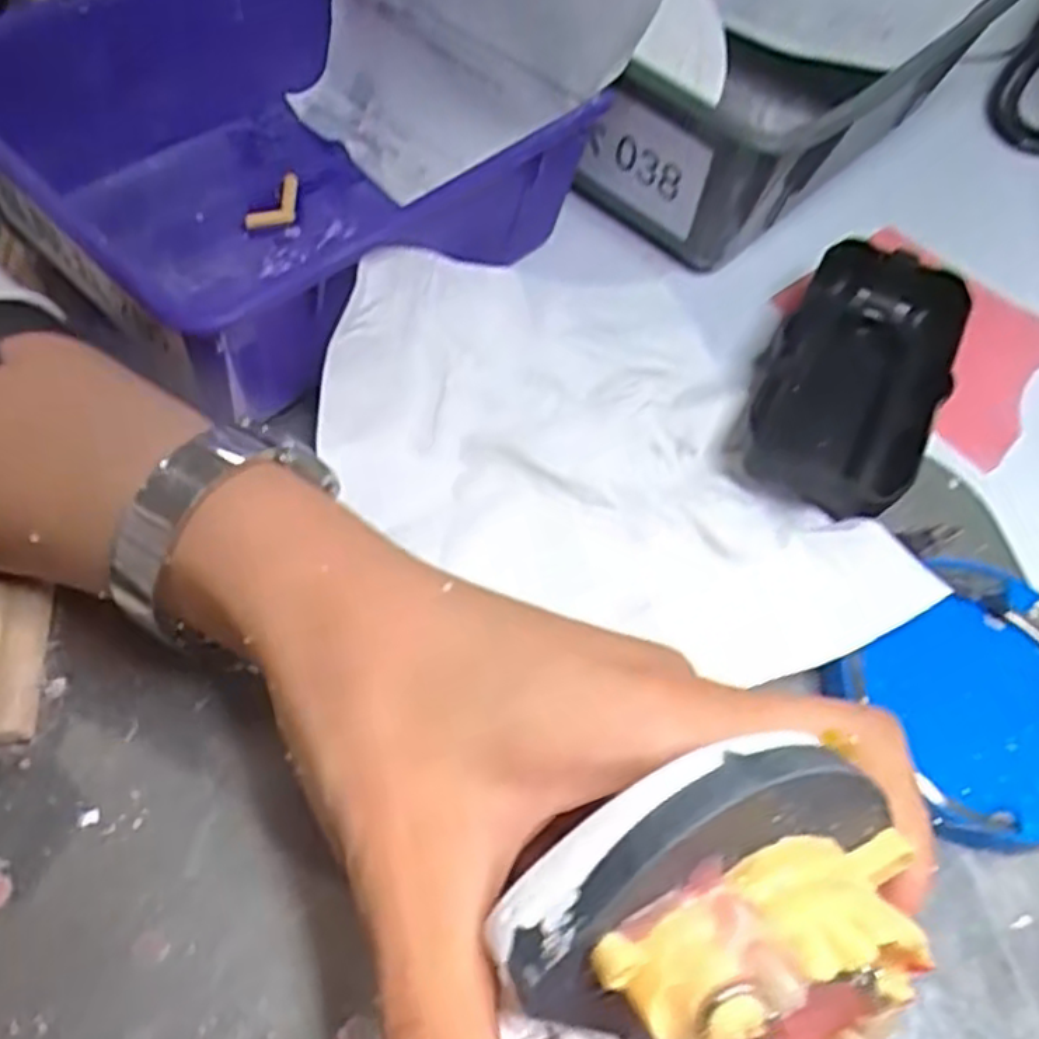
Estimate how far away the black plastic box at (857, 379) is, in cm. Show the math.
Opposite edges: (904, 251), (802, 502)
Real size ~ 9.1 cm
Apparent size = sqrt((904 - 802)**2 + (502 - 251)**2) = 271 px
Focal length ~ 920 px
Distance from the camera = focal length * real size / apparent size = 920 * 9.1 / 271 = 30.9 cm
